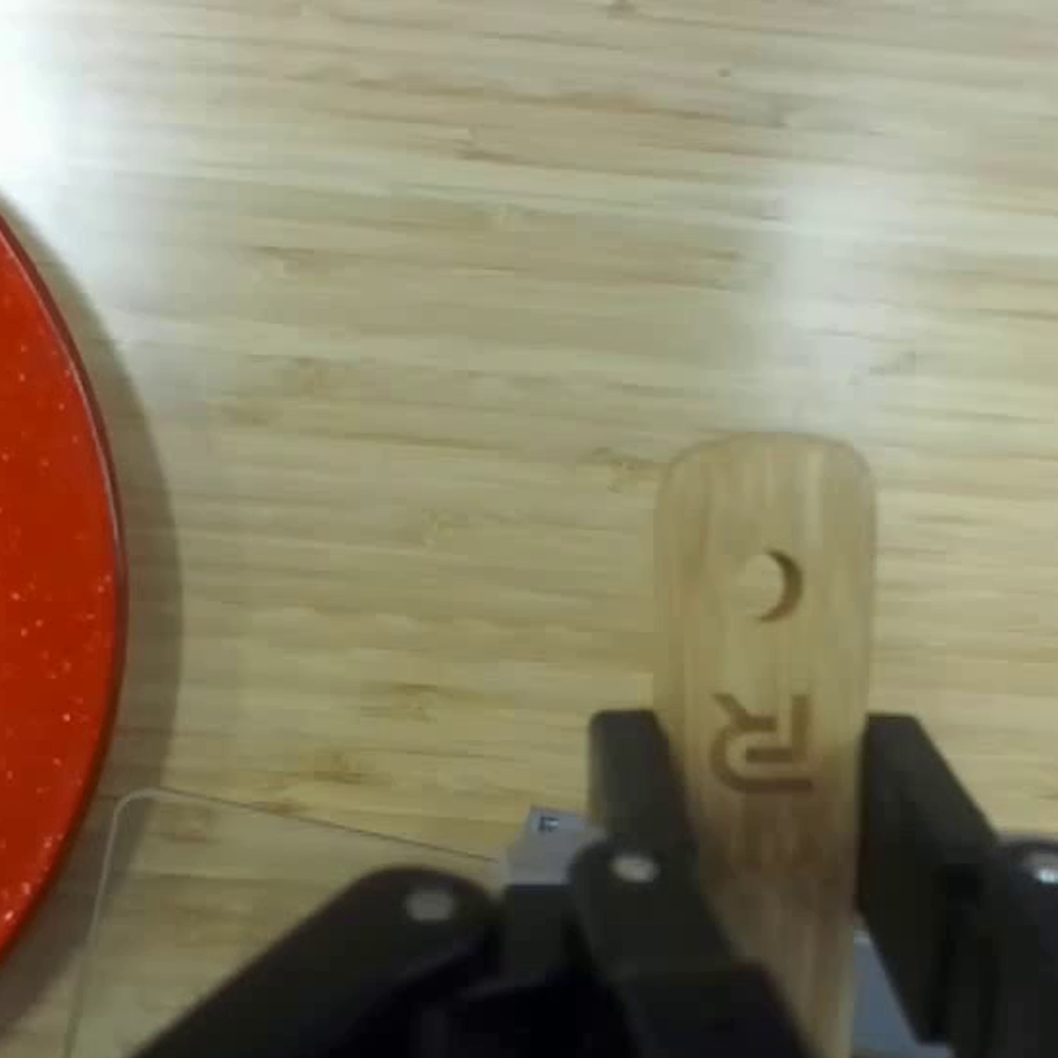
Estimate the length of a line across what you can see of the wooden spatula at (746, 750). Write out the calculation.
True size ≈ 2.2 cm
Edges: (670, 748), (859, 755)
Size in the image = √((859 − 670)² + (755 − 748)²) = 189 px
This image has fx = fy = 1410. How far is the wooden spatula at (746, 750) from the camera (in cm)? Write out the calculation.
Distance from the camera = focal length × true size ÷ size in the image = 1410 × 2.2 ÷ 189 = 16.4 cm
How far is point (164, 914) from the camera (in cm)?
31.6
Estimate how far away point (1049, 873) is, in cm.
12.7
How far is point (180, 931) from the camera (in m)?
0.32
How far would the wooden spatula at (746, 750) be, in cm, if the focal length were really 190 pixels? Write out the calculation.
Distance from the camera = focal length × true size ÷ size in the image = 190 × 2.2 ÷ 189 = 2.2 cm
